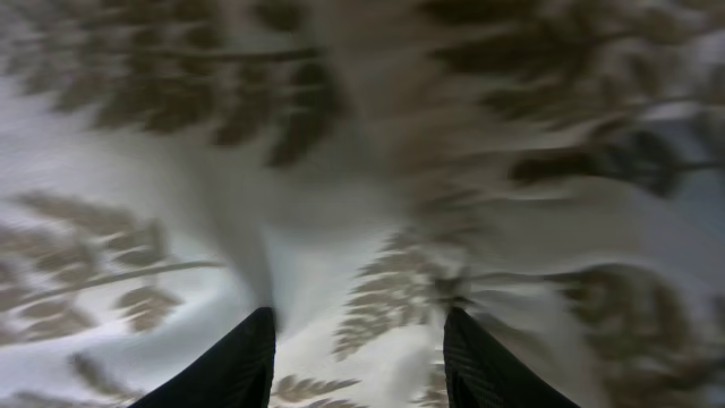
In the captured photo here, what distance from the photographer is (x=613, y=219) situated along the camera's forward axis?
0.279ft

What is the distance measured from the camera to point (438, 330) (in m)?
0.103

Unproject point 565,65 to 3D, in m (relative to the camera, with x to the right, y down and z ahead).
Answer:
(0.039, -0.026, 0.069)

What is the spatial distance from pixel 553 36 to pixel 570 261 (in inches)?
2.08

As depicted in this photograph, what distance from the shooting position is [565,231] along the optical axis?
3.39 inches

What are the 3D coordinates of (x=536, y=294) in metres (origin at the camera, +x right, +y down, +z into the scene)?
(0.046, 0.024, 0.094)

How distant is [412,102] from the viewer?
72mm

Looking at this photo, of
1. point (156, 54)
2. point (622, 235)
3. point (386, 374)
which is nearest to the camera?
point (156, 54)

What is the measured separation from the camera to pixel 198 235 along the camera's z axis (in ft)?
0.283

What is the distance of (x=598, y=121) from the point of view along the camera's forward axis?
7.4cm

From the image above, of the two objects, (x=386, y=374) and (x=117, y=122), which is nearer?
(x=117, y=122)

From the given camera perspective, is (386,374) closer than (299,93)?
No

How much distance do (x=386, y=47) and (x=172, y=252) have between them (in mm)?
67

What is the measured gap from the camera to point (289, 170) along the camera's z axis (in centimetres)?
7.9

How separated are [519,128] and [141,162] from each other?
0.079 meters

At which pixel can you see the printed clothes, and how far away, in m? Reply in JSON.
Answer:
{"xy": [340, 227], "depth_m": 0.087}

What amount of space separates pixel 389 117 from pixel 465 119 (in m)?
0.016

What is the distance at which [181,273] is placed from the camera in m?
0.090
